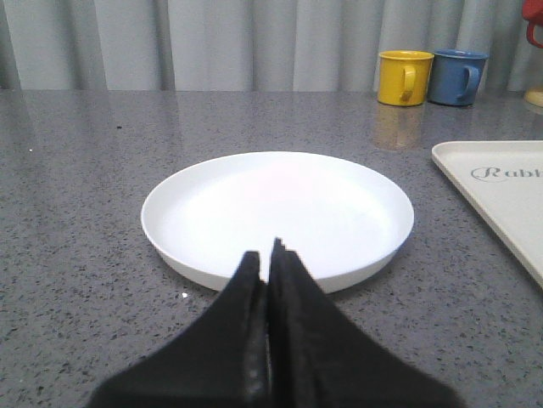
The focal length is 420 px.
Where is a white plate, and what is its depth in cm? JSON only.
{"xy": [336, 212], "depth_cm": 31.2}
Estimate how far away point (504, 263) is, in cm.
25.8
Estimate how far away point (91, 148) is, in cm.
44.9
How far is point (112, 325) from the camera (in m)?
0.211
